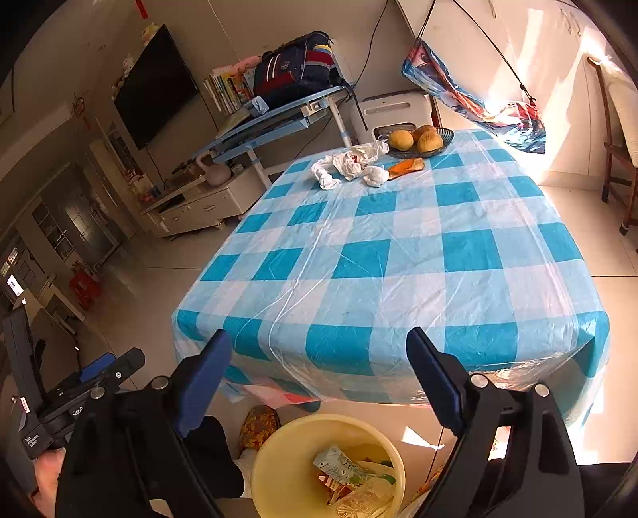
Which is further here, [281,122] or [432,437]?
[281,122]

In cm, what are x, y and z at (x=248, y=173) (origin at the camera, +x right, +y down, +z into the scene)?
(-44.2, -58.9, 141.9)

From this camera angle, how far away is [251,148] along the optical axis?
96.9 cm

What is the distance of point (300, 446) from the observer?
0.339 m

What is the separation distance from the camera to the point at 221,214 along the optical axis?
153.9 centimetres

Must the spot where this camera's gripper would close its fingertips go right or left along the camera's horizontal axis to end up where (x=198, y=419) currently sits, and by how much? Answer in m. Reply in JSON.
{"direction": "left", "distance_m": 0.044}

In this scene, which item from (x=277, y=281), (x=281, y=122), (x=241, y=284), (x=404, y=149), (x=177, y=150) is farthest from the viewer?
(x=177, y=150)

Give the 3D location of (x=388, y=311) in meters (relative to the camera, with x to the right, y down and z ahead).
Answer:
(0.056, 0.035, 0.189)

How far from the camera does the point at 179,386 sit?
0.221 ft

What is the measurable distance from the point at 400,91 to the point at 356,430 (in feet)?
4.170

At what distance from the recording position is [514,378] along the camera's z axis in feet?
0.455

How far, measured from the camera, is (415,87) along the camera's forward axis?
0.885 metres

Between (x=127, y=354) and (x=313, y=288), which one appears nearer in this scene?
(x=127, y=354)

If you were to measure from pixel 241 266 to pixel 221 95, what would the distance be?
1294 mm

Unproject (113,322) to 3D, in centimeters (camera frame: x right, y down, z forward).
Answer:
(-174.2, 46.8, 149.4)

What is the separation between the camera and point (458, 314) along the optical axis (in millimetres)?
158

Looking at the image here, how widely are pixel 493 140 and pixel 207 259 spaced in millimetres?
1536

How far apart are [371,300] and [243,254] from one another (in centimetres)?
22.4

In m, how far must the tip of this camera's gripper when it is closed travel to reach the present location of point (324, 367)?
0.091

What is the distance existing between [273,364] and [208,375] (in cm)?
17.6

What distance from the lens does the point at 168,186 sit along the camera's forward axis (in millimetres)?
2212

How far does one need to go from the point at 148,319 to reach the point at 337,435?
1.435m

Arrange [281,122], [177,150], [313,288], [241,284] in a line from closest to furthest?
[313,288]
[241,284]
[281,122]
[177,150]

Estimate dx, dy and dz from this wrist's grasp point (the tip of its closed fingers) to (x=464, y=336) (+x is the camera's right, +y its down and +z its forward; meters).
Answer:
(0.099, 0.011, 0.014)

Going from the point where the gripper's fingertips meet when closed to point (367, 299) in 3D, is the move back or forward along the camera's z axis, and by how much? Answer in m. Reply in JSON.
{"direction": "forward", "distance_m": 0.078}

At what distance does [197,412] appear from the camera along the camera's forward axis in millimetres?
68
